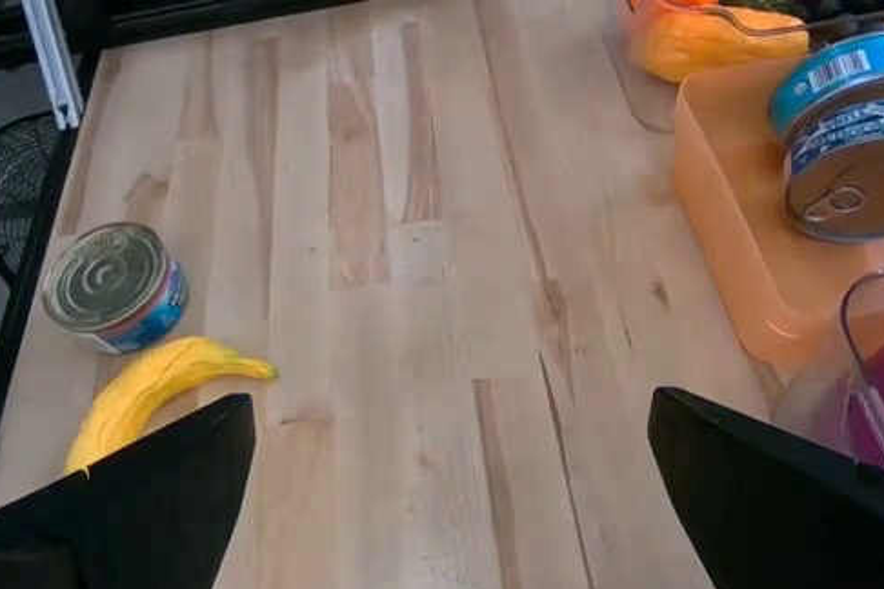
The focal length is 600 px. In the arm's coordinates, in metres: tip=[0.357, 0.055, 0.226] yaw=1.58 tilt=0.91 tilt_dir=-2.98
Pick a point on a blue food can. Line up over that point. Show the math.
Blue food can: at (875, 66)
Where the gripper would land: (513, 587)
Gap right in the picture ≈ 0.230 m
Gap up in the picture ≈ 0.260 m
Picture right, in the arm's axes = (cos(yaw), sin(yaw)) = (cos(1.58), sin(1.58)) = (-0.009, 1.000)
Picture up, in the arm's axes = (-sin(yaw), cos(yaw)) = (-1.000, -0.009)
Move = gap right · picture right + gap up · picture up = 0.230 · (-0.009, 1.000) + 0.260 · (-1.000, -0.009) = (-0.262, 0.228) m
Goal = tip + move = (0.357, 0.055) + (-0.262, 0.228) = (0.095, 0.283) m
Length of the move = √((-0.262)² + 0.228²) = 0.347 m
Lined up before the move (within 0.02 m)? 0.347 ≥ 0.02, so no
